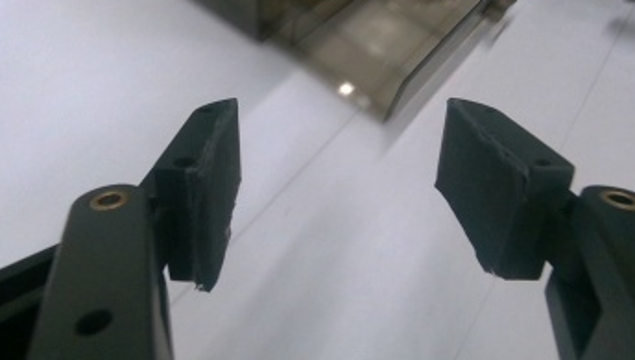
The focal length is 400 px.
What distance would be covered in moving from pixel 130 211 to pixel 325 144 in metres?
0.125

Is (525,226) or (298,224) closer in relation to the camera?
(525,226)

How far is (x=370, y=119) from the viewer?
0.650 feet

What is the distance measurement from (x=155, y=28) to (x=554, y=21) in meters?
0.246

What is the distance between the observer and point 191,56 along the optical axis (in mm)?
204

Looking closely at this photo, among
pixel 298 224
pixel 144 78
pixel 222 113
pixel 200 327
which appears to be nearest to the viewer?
pixel 222 113

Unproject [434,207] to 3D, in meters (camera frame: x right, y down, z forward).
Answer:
(0.052, 0.012, 0.178)

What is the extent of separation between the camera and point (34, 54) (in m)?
0.193

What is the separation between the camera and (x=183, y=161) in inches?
3.15

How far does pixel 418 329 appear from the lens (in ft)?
0.499

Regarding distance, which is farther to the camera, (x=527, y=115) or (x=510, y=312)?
(x=527, y=115)

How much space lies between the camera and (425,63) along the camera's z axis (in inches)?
7.14

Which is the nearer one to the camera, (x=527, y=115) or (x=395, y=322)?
(x=395, y=322)

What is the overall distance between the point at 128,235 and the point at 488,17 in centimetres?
23.2

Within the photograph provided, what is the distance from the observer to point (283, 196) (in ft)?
0.564

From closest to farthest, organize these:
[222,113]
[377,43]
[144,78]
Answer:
[222,113] → [144,78] → [377,43]

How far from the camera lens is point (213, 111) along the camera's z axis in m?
0.101

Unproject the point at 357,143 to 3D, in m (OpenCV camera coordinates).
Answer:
(0.019, -0.018, 0.190)

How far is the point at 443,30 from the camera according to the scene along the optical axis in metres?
0.238

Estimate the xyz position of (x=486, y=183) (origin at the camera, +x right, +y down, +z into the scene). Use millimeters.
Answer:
(38, 1, 90)

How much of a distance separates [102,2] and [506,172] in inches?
8.98

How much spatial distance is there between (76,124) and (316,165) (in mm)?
109

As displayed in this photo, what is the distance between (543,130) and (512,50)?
58 mm
